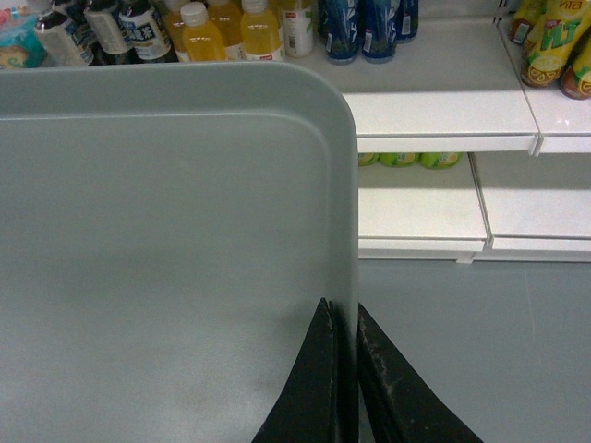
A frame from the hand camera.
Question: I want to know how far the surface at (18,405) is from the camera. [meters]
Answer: 0.100 m.

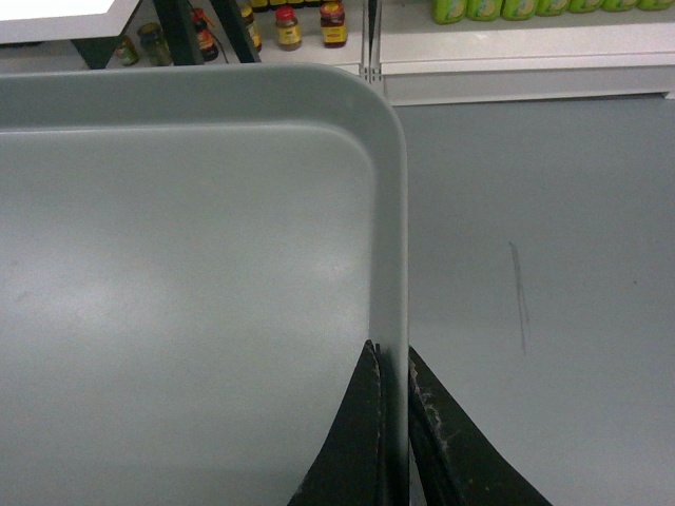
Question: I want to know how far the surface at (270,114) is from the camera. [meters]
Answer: 0.129 m.

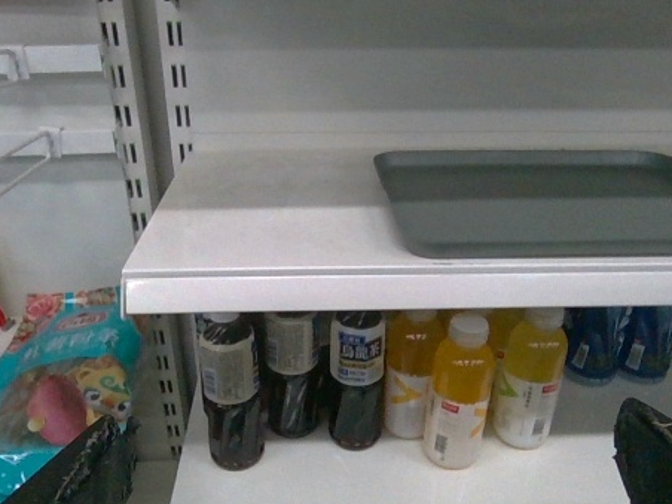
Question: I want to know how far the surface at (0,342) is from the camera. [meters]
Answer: 0.809 m.

